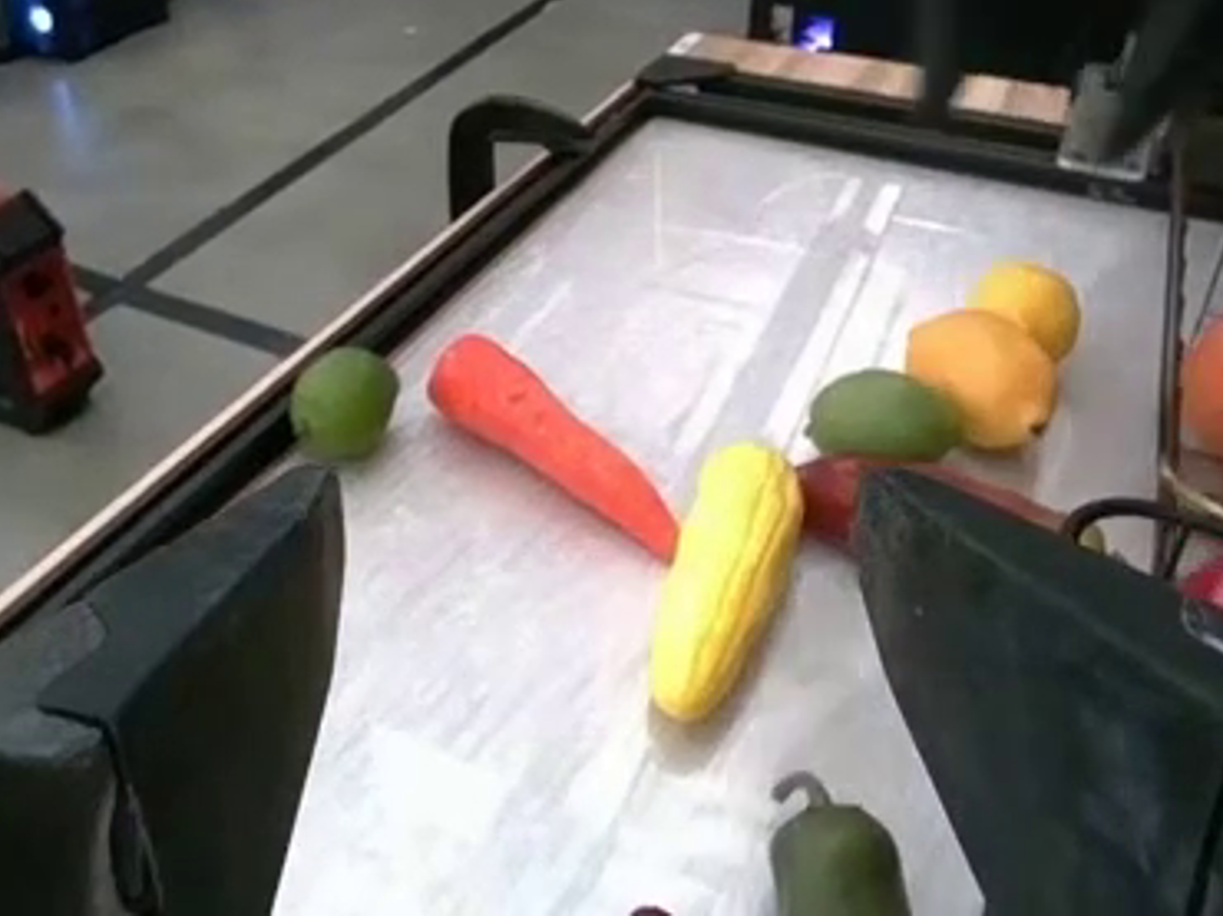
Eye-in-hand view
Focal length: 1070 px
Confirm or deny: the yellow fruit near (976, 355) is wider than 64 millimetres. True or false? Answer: false
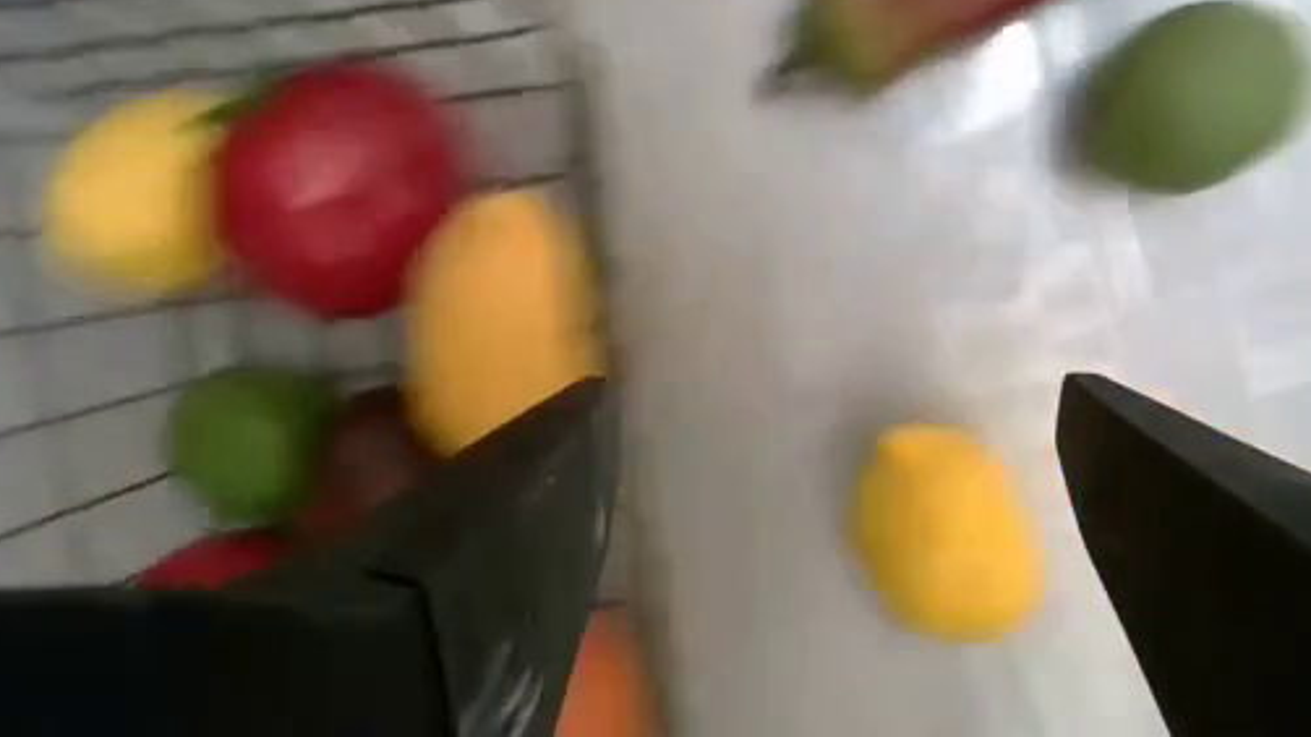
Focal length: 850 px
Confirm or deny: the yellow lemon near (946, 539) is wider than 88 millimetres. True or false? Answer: false
